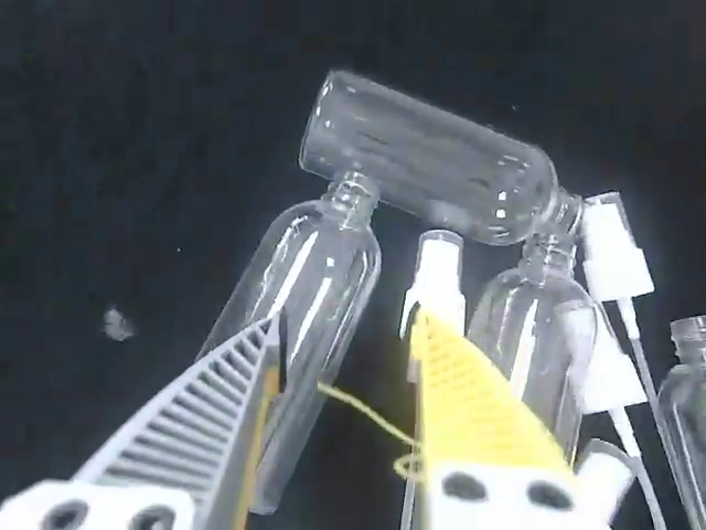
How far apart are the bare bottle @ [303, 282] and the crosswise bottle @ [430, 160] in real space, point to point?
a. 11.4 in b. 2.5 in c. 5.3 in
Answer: b
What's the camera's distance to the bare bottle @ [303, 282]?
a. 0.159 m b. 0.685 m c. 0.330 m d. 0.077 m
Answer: a
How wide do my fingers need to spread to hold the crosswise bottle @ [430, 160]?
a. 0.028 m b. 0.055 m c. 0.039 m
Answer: c
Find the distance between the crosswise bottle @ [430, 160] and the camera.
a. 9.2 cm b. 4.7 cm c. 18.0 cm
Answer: c
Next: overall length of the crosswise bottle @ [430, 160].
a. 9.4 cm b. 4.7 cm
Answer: a
